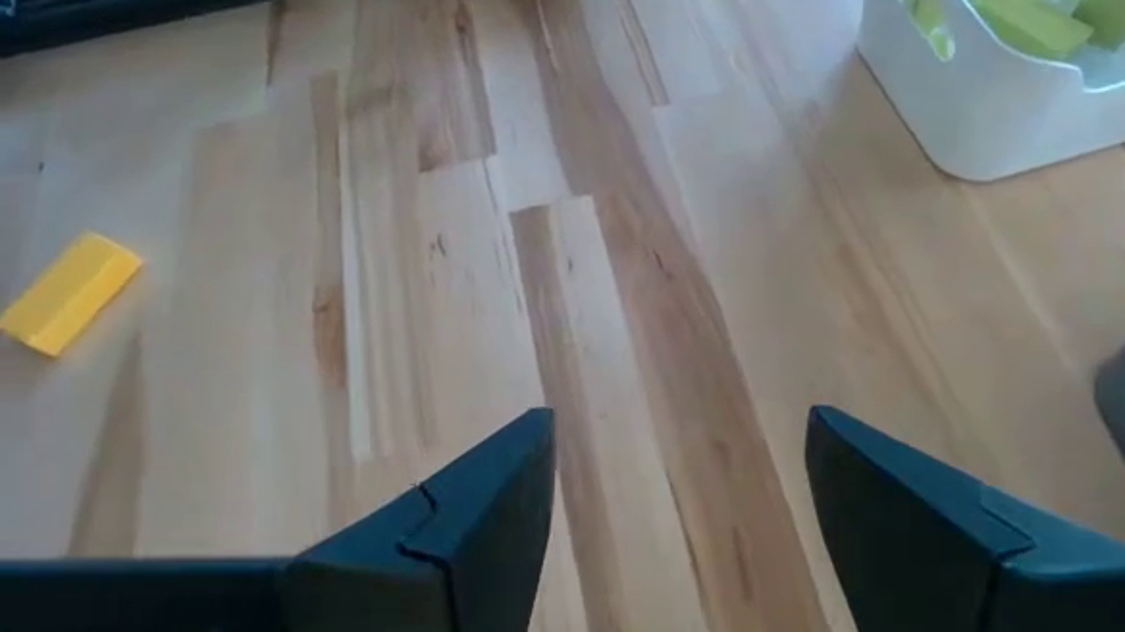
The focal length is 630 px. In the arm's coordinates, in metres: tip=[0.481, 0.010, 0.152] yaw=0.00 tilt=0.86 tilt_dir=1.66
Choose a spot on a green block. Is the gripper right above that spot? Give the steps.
Green block: pixel (1033, 26)
Going straight down, the gripper lands at: (694, 562)
Gap right in the image ≈ 0.193 m
Gap up in the image ≈ 0.266 m
Image right, in the arm's axes = (cos(yaw), sin(yaw)) = (cos(0.00), sin(0.00)) = (1.000, 0.000)
Image up, in the arm's axes = (-sin(yaw), cos(yaw)) = (0.000, 1.000)
Move = gap right × image right + gap up × image up = 0.193 × (1.000, 0.000) + 0.266 × (0.000, 1.000) = (0.193, 0.266) m
New position = tip + move = (0.481, 0.010) + (0.193, 0.266) = (0.674, 0.276) m
Length of the move = √(0.193² + 0.266²) = 0.329 m
Lined up (within 0.02 m)? 0.329 ≥ 0.02, so no
